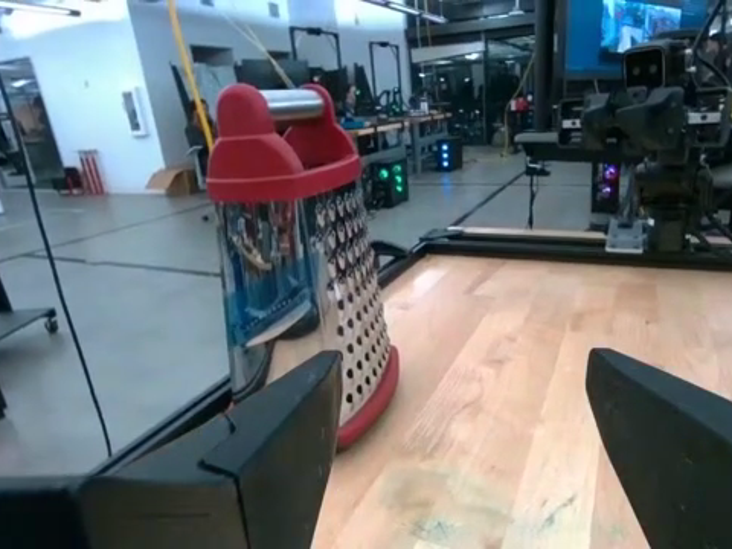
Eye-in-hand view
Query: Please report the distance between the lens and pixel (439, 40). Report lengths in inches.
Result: about 214.8 inches
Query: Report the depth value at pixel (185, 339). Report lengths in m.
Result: about 2.600 metres
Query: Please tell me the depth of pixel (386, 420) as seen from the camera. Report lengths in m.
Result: about 0.403 metres
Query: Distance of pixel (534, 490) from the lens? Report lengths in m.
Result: about 0.310 metres
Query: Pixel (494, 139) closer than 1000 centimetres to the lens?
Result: yes
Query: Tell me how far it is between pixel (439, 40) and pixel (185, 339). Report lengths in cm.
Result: about 445.3 centimetres
